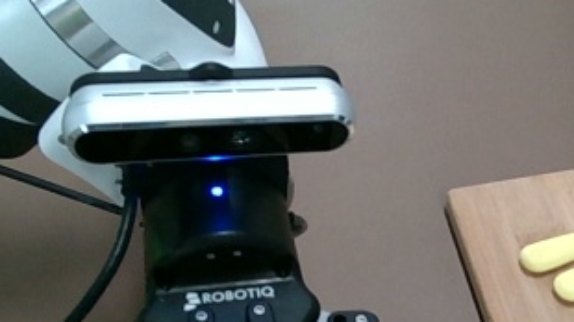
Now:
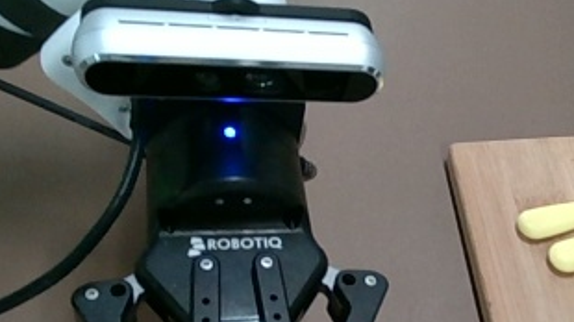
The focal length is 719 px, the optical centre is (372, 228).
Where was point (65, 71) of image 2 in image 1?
[61, 149]
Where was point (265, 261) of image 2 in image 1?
[258, 309]
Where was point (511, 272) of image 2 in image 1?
[519, 308]
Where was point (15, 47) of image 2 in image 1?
[20, 136]
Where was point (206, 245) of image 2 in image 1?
[201, 299]
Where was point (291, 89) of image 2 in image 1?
[270, 144]
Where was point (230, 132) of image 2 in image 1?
[217, 190]
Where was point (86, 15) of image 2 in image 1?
[73, 93]
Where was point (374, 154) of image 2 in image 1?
[375, 208]
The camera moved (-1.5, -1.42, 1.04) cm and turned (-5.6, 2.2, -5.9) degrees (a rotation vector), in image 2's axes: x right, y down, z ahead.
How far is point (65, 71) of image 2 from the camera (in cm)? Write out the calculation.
Same point in image 1: (61, 149)
Lens distortion: small
Corrected for the turn = (61, 149) rotated by (5.6, -2.2, 5.9) degrees = (36, 41)
Shift in y = 41 - 71 = -30 px
Pixels from centre = 41 - 228 = -187 px
Depth = (focal length * move down - pixels from centre * move ahead) / shift = (719 * (-1.42) - (-187) * 1.04) / (-30) = (-1020.98 - (-194.48)) / (-30) = -826.5 / (-30) = 27.6 cm
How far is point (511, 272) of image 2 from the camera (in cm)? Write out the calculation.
Same point in image 1: (519, 308)
Lens distortion: small
Corrected for the turn = (519, 308) rotated by (5.6, -2.2, 5.9) degrees = (484, 250)
Shift in x = 484 - 511 = -27 px
Pixels from centre = 484 - 372 = 112 px
Depth = (focal length * move right - pixels from centre * move ahead) / shift = (719 * (-1.5) - 112 * 1.04) / (-27) = (-1078.5 - 116.48) / (-27) = -1194.98 / (-27) = 44.3 cm
